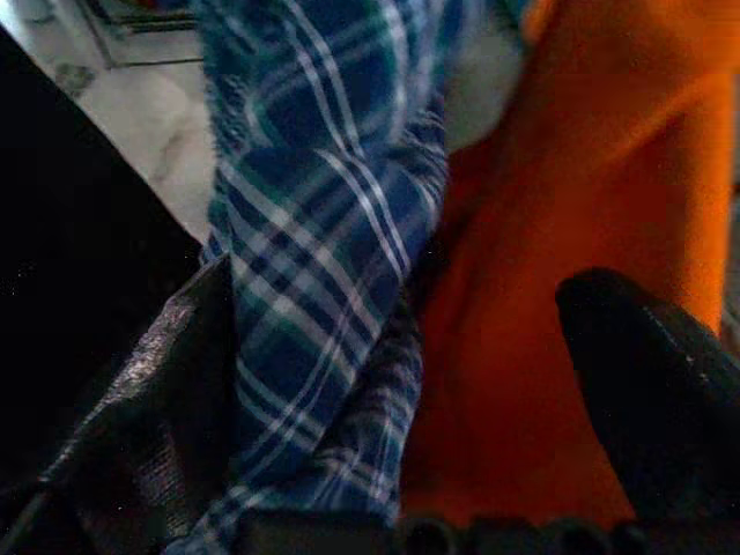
Between the surface at x=333, y=470 and the surface at x=568, y=341, the distance is 0.055 m.
Along the camera's viewing axis, the surface at x=333, y=470 is 0.085 m out.
The distance separating the surface at x=236, y=426 and the surface at x=204, y=384 is roughly 0.015 m.
The surface at x=249, y=257 and the surface at x=251, y=161 are 0.018 m apart.
